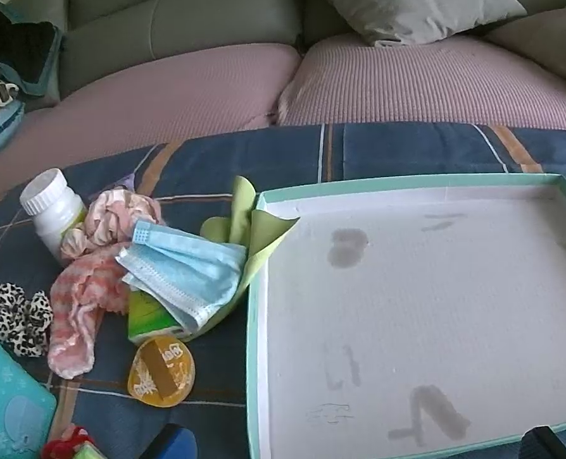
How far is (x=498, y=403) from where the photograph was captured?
7.75 inches

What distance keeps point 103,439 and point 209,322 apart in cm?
11.7

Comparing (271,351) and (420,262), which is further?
(420,262)

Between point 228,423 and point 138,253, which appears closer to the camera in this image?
point 228,423

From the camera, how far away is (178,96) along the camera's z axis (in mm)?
699

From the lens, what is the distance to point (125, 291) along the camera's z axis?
30.7cm

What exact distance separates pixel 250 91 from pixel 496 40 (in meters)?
0.568

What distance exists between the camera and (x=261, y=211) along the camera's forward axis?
0.316 meters

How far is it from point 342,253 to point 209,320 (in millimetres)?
118

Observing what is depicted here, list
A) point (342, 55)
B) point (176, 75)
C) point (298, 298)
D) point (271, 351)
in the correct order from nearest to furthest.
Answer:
point (271, 351) < point (298, 298) < point (342, 55) < point (176, 75)

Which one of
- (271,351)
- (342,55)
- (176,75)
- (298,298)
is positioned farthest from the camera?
(176,75)

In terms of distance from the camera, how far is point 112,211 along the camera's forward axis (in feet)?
1.147

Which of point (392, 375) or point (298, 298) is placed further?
point (298, 298)

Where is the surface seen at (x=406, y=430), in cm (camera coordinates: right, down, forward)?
(7.1, 11.8, 19.9)

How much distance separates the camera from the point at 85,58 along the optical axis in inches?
40.45

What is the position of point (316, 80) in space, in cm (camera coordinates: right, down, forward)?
(4.8, -26.2, 64.6)

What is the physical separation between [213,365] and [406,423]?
13.6cm

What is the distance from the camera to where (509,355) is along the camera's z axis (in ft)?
0.717

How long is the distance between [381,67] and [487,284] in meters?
0.501

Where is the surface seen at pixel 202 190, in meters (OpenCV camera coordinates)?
(-0.086, -0.044, 0.414)

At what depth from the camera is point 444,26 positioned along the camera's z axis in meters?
0.714

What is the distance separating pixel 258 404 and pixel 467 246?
208mm

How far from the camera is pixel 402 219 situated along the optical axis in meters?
0.330
